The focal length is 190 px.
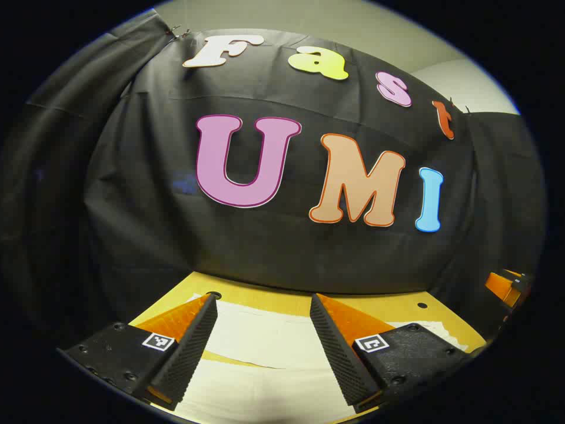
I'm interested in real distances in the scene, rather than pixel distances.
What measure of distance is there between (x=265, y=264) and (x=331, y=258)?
22.1cm

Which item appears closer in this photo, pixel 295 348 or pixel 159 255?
pixel 295 348

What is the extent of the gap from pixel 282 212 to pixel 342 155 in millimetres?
267

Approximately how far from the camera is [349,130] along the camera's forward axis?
0.496 meters

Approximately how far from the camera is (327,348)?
8.4 centimetres

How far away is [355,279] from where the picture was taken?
23.25 inches

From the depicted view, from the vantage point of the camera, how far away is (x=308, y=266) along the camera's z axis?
59.5cm

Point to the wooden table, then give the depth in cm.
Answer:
[396, 309], 46.9 cm

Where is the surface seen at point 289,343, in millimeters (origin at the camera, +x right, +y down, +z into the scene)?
(27, 351, 343)

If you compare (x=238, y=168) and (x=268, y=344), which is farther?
(x=238, y=168)

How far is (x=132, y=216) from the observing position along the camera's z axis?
0.567 metres

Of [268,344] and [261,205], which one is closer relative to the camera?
[268,344]

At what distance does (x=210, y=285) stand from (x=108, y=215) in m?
0.544

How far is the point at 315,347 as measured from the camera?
0.327 meters

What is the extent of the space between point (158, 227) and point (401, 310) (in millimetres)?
944

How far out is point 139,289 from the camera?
1.939 ft

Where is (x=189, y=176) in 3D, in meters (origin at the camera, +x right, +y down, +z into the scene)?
(-0.302, -0.135, 0.551)

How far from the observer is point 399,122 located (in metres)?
0.477
